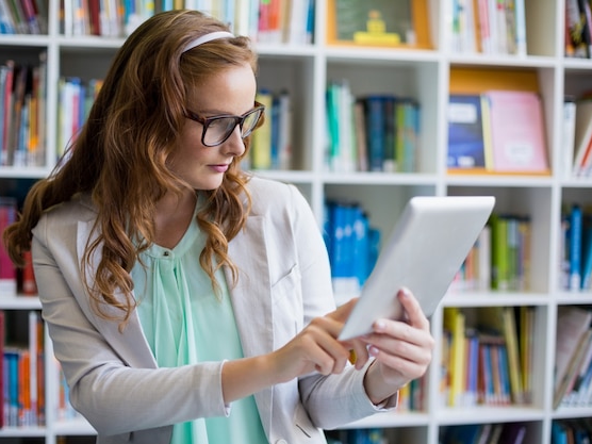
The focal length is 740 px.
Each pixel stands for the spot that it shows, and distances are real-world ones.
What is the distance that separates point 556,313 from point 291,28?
1.45 m

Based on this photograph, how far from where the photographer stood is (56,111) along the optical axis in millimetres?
2371

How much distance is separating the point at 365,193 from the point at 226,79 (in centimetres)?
160

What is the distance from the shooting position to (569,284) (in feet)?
9.09

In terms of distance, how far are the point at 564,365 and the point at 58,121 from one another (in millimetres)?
2003

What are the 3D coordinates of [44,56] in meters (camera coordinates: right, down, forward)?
(-0.80, -0.53, 2.36)

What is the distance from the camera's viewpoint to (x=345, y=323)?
1071 mm

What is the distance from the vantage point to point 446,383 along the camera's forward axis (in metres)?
2.71

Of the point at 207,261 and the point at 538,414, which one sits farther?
the point at 538,414

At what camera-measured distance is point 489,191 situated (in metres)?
2.96

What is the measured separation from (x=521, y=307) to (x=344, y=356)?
183cm

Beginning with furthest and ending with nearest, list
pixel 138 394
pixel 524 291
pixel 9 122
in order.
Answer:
pixel 524 291 > pixel 9 122 > pixel 138 394

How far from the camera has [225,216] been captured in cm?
147

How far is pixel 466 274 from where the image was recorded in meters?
2.74

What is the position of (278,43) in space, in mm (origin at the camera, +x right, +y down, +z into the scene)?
(-59, -602, 2494)

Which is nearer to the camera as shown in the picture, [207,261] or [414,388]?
[207,261]

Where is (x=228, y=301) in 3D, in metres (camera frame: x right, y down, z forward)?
(-0.13, 0.16, 1.44)

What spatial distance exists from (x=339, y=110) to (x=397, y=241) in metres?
1.63

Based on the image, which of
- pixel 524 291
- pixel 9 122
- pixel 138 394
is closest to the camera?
pixel 138 394

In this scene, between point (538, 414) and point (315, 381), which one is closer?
point (315, 381)

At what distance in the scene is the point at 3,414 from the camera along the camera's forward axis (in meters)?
2.36

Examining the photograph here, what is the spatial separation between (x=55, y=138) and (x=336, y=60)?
0.99 metres

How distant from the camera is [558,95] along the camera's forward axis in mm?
2653
